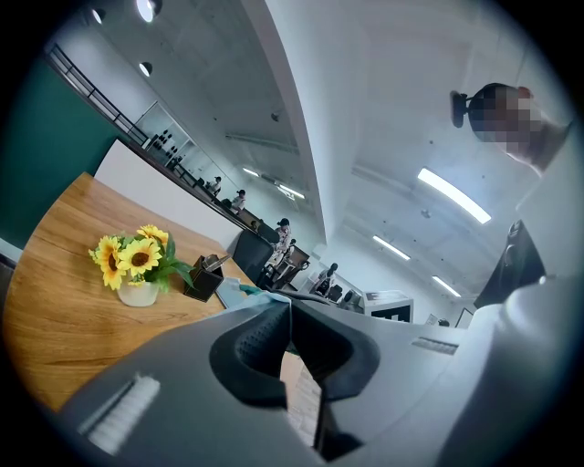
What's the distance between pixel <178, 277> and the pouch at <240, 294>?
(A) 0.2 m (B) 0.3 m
(B)

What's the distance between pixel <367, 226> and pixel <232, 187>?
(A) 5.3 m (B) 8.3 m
(A)

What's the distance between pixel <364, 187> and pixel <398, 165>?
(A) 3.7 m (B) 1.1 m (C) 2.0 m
(B)

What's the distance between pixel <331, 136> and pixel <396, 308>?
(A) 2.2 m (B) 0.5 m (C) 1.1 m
(A)

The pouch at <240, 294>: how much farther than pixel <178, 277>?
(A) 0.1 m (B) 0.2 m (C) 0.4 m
(B)

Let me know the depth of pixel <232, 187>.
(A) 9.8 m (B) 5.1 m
(B)

